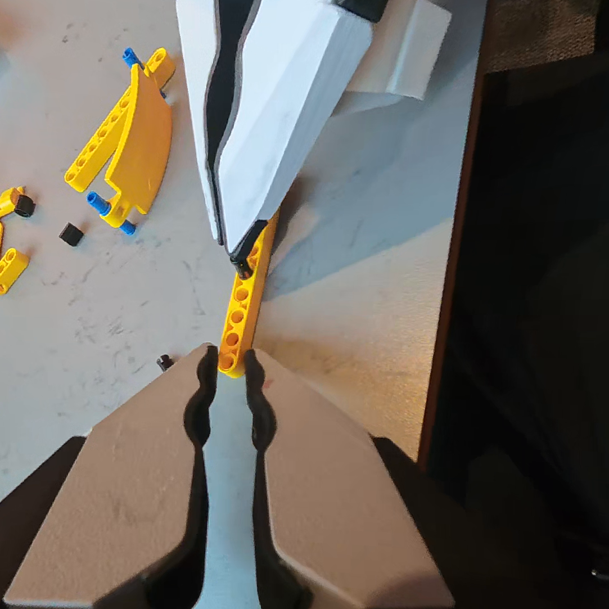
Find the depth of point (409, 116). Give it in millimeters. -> Looks like 173 mm.
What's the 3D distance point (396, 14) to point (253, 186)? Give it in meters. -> approx 0.051 m
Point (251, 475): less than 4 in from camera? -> No
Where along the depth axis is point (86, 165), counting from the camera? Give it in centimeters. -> Maybe 21.0 cm.
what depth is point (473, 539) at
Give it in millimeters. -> Looks like 73 mm.
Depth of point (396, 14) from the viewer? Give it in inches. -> Its depth is about 5.1 in.
